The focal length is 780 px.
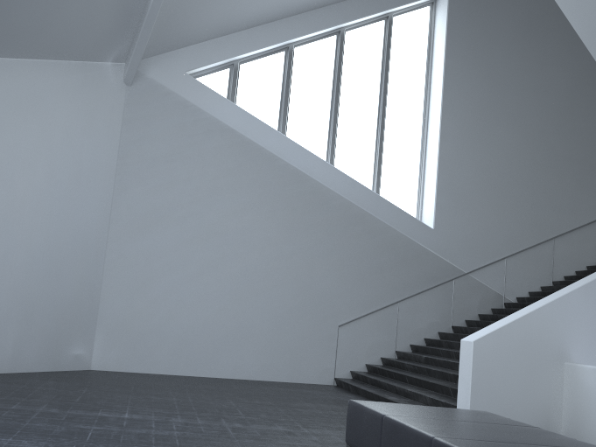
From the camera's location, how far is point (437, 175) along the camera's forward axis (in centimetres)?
1849

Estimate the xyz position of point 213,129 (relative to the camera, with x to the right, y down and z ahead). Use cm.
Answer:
(-174, -194, 1598)

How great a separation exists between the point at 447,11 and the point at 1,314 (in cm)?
1265

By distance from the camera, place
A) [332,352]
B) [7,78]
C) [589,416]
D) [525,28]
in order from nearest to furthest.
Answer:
[589,416], [7,78], [332,352], [525,28]

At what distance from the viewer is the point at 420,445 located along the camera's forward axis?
19.4 feet

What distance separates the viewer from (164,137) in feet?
50.8

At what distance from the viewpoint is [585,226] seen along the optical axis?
2051 cm

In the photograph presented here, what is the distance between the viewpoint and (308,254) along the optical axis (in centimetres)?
1678

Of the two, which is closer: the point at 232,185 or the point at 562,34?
the point at 232,185

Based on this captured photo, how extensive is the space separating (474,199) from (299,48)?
18.3ft

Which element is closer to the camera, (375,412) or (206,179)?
(375,412)

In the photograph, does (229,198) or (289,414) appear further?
(229,198)

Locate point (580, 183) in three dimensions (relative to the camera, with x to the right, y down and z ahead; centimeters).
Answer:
(731, -105, 2054)

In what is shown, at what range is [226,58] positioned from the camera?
16216mm

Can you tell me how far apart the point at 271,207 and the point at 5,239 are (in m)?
5.95

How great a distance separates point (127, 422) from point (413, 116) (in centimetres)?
1240

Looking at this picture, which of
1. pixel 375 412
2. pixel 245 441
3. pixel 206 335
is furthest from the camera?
pixel 206 335

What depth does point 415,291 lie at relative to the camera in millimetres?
17970

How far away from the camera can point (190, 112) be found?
621 inches

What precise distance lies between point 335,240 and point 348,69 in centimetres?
420

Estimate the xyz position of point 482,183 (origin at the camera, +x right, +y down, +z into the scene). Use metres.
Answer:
(4.47, -0.98, 19.08)

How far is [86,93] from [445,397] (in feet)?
26.8

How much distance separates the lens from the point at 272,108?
17317mm
